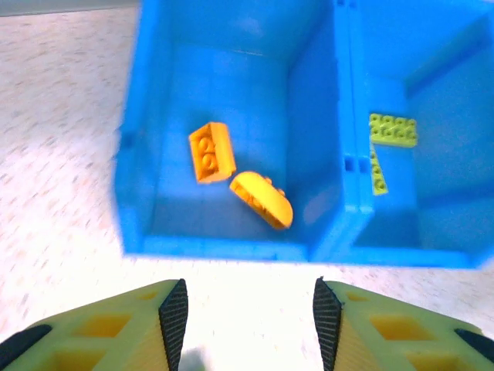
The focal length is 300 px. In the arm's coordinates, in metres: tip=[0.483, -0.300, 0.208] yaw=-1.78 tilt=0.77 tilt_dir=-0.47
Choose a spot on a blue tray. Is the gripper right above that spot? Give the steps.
Blue tray: at (232, 247)
Going straight down, the gripper lands at: (202, 276)
Error right in the picture ~ 0.018 m
Error up in the picture ~ 0.023 m
Picture right, in the arm's axes = (cos(yaw), sin(yaw)) = (cos(-1.78), sin(-1.78)) = (-0.208, -0.978)
Picture up, in the arm's axes = (-sin(yaw), cos(yaw)) = (0.978, -0.208)
Move = error right * picture right + error up * picture up = 0.018 * (-0.208, -0.978) + 0.023 * (0.978, -0.208) = (0.019, -0.022) m
Target = tip + move = (0.483, -0.300) + (0.019, -0.022) = (0.502, -0.322) m
Length of the move = sqrt(0.019**2 + (-0.022)**2) = 0.029 m
Lined up (within 0.02 m)? 0.029 >= 0.02, so no
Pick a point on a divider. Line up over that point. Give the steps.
Divider: at (350, 116)
Going straight down, the gripper lands at: (202, 276)
Error right in the picture ~ 0.090 m
Error up in the picture ~ 0.111 m
Picture right, in the arm's axes = (cos(yaw), sin(yaw)) = (cos(-1.78), sin(-1.78)) = (-0.208, -0.978)
Picture up, in the arm's axes = (-sin(yaw), cos(yaw)) = (0.978, -0.208)
Move = error right * picture right + error up * picture up = 0.090 * (-0.208, -0.978) + 0.111 * (0.978, -0.208) = (0.090, -0.111) m
Target = tip + move = (0.483, -0.300) + (0.090, -0.111) = (0.573, -0.411) m
Length of the move = sqrt(0.090**2 + (-0.111)**2) = 0.143 m
Lined up to begin with (within 0.02 m)? 0.143 >= 0.02, so no
